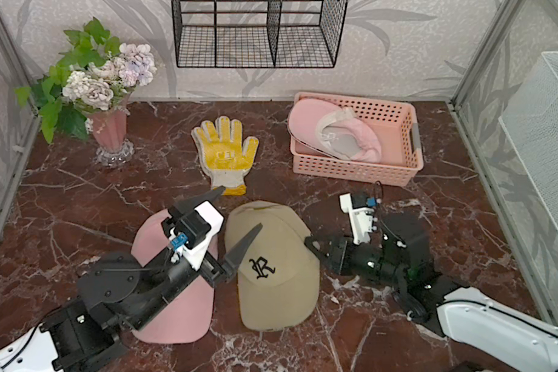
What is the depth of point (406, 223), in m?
0.69
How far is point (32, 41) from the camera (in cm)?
111.9
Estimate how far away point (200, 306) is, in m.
0.87
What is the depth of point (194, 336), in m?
0.83
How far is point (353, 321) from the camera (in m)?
0.86
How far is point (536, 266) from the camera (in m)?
0.98
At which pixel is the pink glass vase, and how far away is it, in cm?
(110, 127), 98.9 cm
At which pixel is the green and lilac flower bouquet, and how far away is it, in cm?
(91, 84), 84.3 cm
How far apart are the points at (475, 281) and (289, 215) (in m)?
0.42
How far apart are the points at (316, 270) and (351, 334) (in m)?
0.15
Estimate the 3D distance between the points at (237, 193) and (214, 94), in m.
0.34
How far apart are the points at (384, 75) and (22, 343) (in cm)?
105.9
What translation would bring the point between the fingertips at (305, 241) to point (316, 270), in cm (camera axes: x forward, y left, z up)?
-2.4, -1.7, -4.8
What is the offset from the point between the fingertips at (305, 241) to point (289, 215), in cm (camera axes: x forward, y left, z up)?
2.5, 2.6, 4.6
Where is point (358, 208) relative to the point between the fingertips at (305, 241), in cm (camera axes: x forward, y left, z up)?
-6.0, -8.2, 7.2
